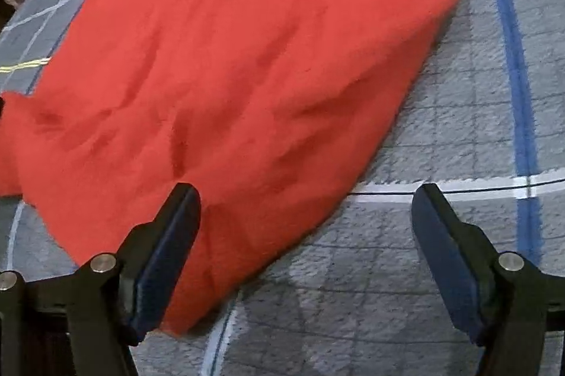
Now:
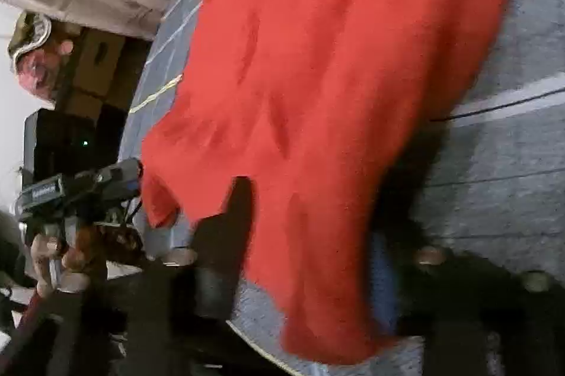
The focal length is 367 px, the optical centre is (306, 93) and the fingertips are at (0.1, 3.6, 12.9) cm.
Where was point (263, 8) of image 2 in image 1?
[166, 27]
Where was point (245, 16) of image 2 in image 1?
[148, 30]
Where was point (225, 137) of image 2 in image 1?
[108, 147]
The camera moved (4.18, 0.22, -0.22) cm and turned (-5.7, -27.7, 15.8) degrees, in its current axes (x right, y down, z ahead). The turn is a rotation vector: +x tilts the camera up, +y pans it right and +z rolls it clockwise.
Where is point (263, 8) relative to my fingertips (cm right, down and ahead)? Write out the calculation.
Match in image 1: (166, 27)
Lens distortion: too large to triangulate
Depth ~ 25.1 cm
Right of the camera = (x - centre x) * depth / focal length = (263 - 306) * 25.1 / 367 = -2.9 cm
Down from the camera = (y - centre y) * depth / focal length = (8 - 93) * 25.1 / 367 = -5.8 cm
Offset = (right, down, depth) - fingertips = (-2.9, -5.8, 25.1) - (0.1, 3.6, 12.9) = (-3.0, -9.4, 12.2) cm
Between the fingers? no
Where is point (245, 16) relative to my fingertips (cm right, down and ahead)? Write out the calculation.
Match in image 1: (148, 30)
Lens distortion: too large to triangulate
Depth ~ 27.0 cm
Right of the camera ~ -4.6 cm
Down from the camera ~ -5.8 cm
Offset = (right, down, depth) - fingertips = (-4.6, -5.8, 27.0) - (0.1, 3.6, 12.9) = (-4.7, -9.4, 14.1) cm
Between the fingers? no
